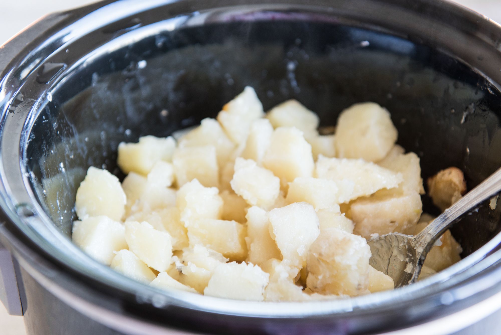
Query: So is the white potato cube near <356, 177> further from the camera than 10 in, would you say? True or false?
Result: true
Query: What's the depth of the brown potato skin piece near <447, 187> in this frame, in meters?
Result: 0.387
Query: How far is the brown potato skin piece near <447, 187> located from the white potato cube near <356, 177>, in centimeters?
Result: 5.1
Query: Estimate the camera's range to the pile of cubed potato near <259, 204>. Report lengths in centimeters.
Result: 37.3
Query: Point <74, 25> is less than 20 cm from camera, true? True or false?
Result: false
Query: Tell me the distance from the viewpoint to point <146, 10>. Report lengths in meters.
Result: 0.399
